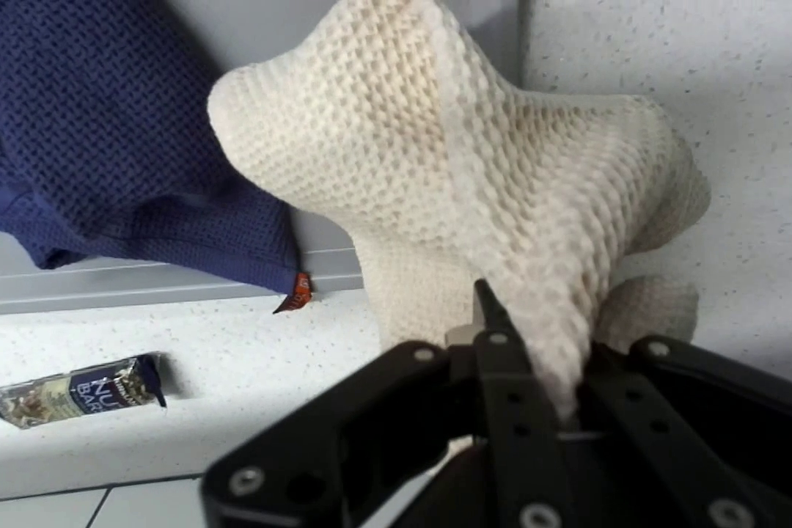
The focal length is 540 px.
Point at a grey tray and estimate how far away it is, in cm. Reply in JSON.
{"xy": [145, 290], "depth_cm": 33.8}
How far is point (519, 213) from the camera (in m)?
0.142
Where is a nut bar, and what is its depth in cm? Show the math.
Pixel: (75, 390)
Opposite edges: (73, 370), (80, 416)
Span in the image = sqrt((80 - 73)^2 + (416 - 370)^2) = 47 px
True span: about 3.5 cm
Distance from the camera = focal length * true span / span in the image = 540 * 3.5 / 47 = 40.2 cm
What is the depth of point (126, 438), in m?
0.439
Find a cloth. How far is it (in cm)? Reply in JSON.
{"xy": [439, 161], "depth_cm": 15.0}
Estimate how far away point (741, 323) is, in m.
0.349
